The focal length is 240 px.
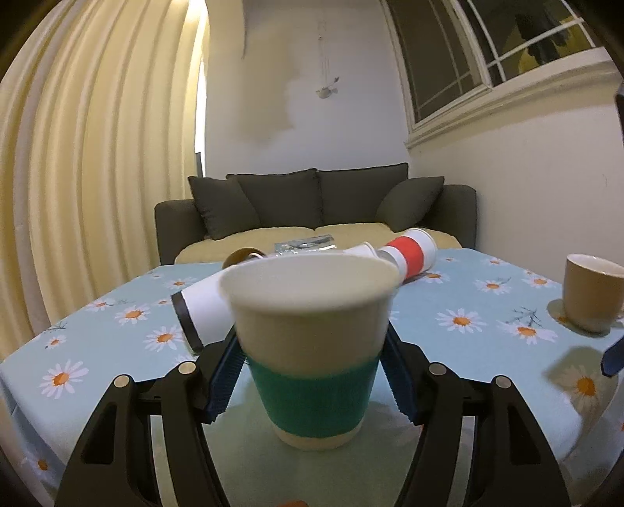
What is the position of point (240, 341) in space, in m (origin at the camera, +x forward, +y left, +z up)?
(0.087, 0.028, -0.031)

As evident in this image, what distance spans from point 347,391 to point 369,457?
0.165 feet

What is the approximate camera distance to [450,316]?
221 millimetres

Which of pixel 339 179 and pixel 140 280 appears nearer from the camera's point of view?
pixel 140 280

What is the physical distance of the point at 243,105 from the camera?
4.383 feet

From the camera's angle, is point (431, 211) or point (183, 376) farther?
point (431, 211)

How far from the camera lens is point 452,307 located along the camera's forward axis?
240 mm

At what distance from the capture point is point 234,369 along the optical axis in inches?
3.47

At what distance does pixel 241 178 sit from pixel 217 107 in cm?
65.3

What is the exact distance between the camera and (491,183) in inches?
27.30

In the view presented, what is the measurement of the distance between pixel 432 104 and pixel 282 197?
1.006 m

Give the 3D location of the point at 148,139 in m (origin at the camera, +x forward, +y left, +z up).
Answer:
(0.920, 0.861, 0.634)

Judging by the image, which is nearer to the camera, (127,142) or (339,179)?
(127,142)

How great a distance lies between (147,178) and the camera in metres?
0.960

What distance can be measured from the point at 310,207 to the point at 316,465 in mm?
1295

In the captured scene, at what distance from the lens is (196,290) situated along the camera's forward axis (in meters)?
0.188

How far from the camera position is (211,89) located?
1298 mm
